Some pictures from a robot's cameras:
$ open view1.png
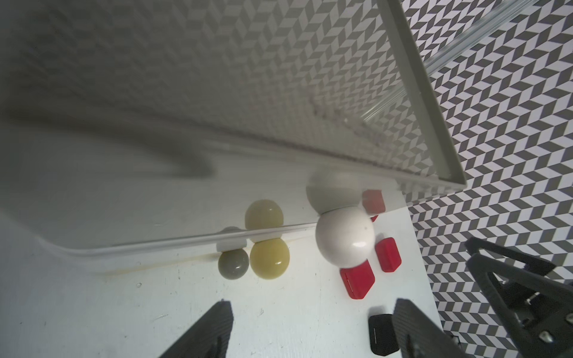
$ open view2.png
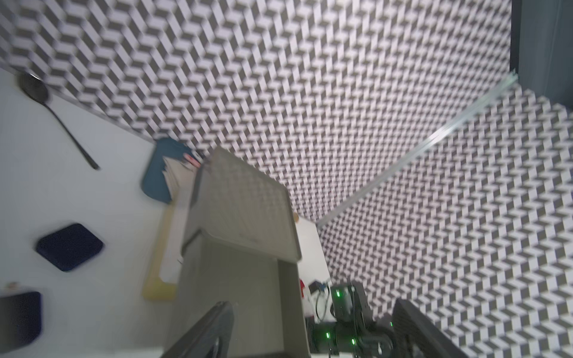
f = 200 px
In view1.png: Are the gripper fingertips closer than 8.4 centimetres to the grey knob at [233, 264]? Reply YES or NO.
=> NO
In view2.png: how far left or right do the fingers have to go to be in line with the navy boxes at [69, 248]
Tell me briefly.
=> Estimate: 36.0 centimetres to the left.
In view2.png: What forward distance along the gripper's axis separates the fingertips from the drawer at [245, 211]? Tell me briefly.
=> 25.1 centimetres or so.
